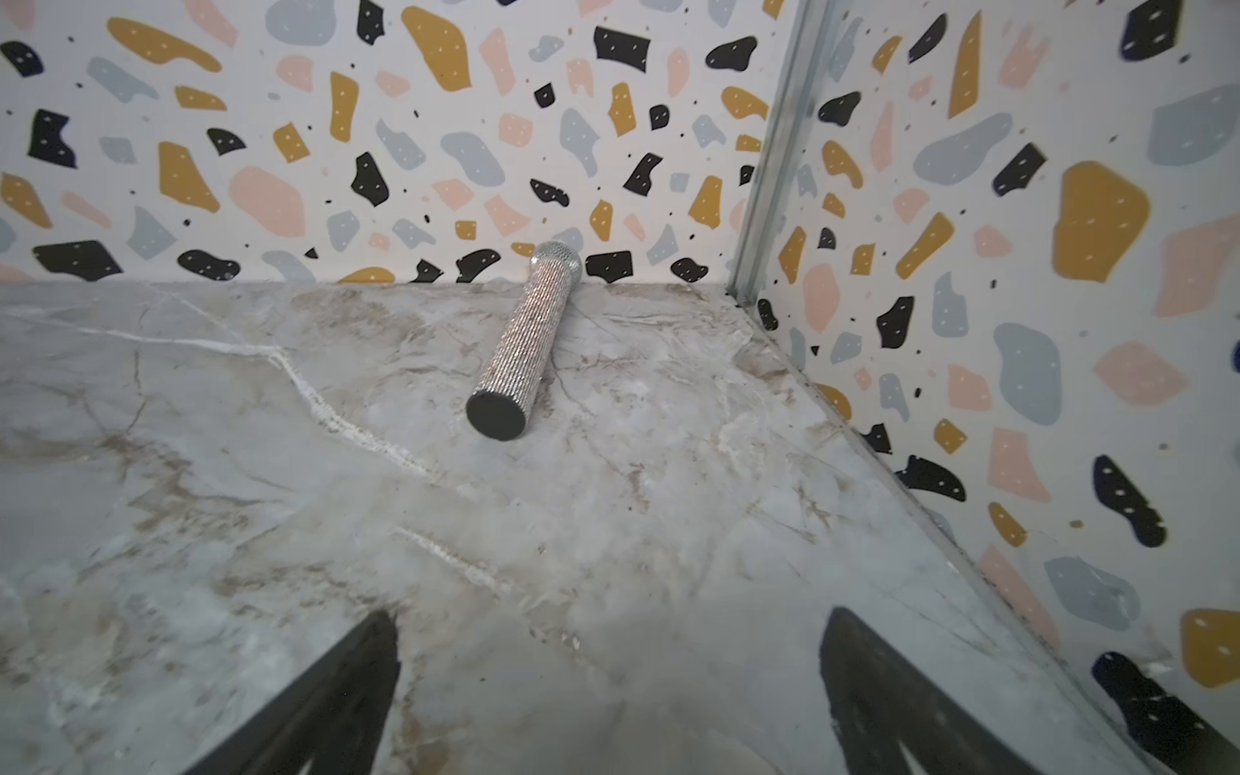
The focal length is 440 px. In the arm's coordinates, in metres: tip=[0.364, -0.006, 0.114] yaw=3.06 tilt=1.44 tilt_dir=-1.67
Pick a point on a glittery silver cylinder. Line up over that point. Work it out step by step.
Glittery silver cylinder: at (497, 407)
Where the gripper would land: below the picture
Offset right in the picture ≈ -0.059 m
Offset up in the picture ≈ 0.161 m
Picture right, in the arm's axes = (cos(yaw), sin(yaw)) = (cos(3.06), sin(3.06)) = (-0.997, 0.082)
Picture up, in the arm's axes = (-sin(yaw), cos(yaw)) = (-0.082, -0.997)
Move = offset right × picture right + offset up × picture up = -0.059 × (-0.997, 0.082) + 0.161 × (-0.082, -0.997) = (0.046, -0.165) m
New position = tip + move = (0.364, -0.006) + (0.046, -0.165) = (0.410, -0.171) m
Length of the move = √(0.046² + (-0.165)²) = 0.171 m
Already lined up (within 0.02 m)? 0.171 ≥ 0.02, so no
